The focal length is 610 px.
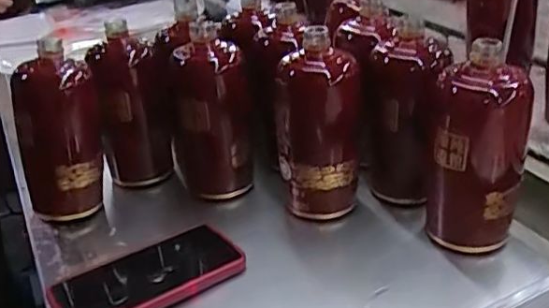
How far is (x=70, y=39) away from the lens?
1.353 metres

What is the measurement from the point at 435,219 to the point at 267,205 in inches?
7.35

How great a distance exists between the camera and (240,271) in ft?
1.854

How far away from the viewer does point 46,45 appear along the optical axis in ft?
2.033

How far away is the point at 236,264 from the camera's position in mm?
562

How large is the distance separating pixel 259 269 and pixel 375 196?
0.592 feet

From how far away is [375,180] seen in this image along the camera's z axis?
2.268ft

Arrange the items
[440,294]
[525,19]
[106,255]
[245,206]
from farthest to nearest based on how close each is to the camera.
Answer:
[525,19]
[245,206]
[106,255]
[440,294]

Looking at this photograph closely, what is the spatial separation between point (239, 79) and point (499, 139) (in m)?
0.321

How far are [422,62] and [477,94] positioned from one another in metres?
0.096

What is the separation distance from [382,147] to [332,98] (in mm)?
85

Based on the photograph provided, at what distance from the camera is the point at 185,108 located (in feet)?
2.098

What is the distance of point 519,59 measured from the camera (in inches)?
31.16

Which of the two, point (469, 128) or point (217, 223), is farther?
point (217, 223)

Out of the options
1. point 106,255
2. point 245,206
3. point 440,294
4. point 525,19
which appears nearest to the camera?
point 440,294

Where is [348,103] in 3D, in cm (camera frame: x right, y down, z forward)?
(7.6, -5.2, 63.1)

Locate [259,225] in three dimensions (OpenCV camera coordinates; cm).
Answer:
(-1.6, 7.5, 64.8)

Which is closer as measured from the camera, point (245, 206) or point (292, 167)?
point (292, 167)

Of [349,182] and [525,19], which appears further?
[525,19]

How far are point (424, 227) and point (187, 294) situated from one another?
9.53 inches

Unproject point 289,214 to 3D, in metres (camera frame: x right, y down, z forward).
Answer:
(0.016, 0.067, 0.670)

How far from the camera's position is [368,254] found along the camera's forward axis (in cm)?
58.5

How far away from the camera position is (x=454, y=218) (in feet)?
1.910
